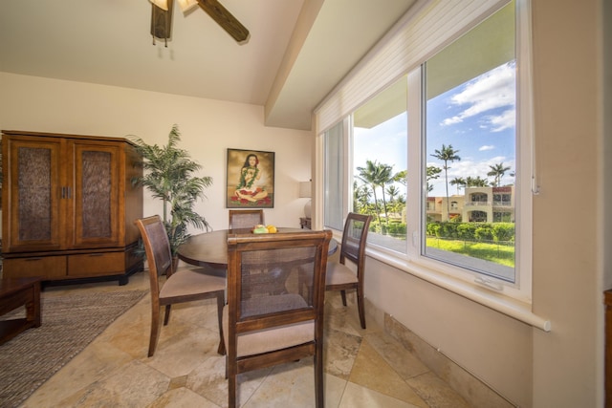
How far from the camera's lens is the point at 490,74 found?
47.7 inches

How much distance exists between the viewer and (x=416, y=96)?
164cm

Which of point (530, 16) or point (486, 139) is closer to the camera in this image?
point (530, 16)

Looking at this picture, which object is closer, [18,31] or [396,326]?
[396,326]

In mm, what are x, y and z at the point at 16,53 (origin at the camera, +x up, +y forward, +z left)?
(1761, 2588, 3392)

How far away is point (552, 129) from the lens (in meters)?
0.84

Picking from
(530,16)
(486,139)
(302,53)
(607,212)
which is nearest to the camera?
(607,212)

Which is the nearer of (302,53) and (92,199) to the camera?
(302,53)

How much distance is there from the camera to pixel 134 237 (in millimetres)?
3168

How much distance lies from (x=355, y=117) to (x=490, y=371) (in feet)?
7.89

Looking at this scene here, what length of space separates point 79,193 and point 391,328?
3.82 meters

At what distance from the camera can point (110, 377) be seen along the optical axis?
1.37 meters

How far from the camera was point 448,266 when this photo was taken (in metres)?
1.39

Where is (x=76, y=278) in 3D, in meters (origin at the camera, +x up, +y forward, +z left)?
(-0.92, 2.73, 2.84)

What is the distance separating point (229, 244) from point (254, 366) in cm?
59

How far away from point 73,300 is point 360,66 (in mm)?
3878

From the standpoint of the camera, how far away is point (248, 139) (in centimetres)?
390

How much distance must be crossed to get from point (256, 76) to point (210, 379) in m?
3.27

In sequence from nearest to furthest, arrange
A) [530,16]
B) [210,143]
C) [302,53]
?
[530,16] < [302,53] < [210,143]

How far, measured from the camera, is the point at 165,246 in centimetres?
183

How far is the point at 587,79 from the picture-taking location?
0.76 metres

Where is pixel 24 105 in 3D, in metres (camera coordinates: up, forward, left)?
(1.35, 3.02, 3.86)

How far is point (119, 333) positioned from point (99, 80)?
3430 millimetres
